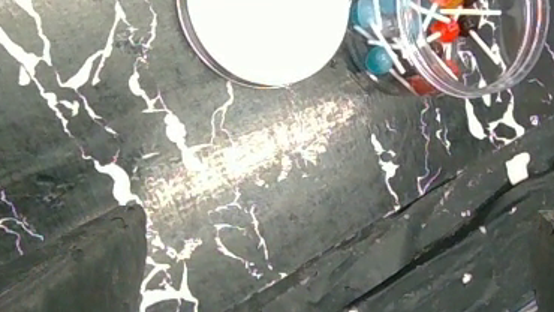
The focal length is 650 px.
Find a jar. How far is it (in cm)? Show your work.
Position in the image: (451, 3)
Edge pixels: (351, 2), (547, 12)
Span in pixels = √((547 - 351)² + (12 - 2)²) = 196 px
Physical span ≈ 9.8 cm
Depth = focal length · physical span / span in pixels = 650 · 9.8 / 196 = 32.5 cm
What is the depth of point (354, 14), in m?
0.33
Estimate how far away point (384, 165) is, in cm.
35.2
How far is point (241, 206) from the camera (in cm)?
31.4
